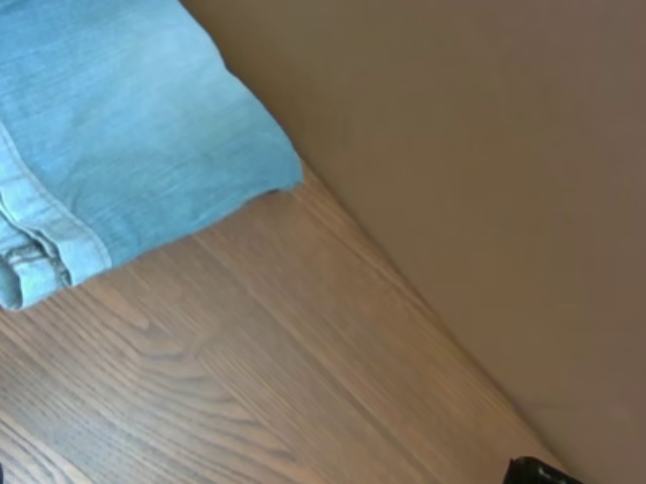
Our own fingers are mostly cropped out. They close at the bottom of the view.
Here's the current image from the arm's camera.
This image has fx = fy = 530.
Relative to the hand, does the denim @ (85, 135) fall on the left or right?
left

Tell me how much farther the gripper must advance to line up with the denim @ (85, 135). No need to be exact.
34 centimeters

